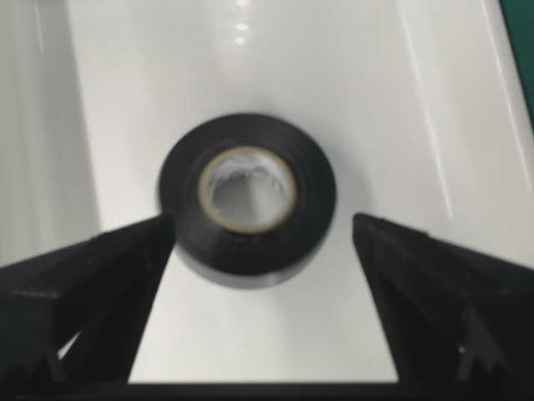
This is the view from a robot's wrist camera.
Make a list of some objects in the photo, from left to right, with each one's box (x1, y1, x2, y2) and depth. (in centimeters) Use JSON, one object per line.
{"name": "white plastic tray", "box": [28, 0, 534, 382], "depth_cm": 26.4}
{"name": "black electrical tape roll", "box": [159, 114, 335, 276], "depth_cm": 21.6}

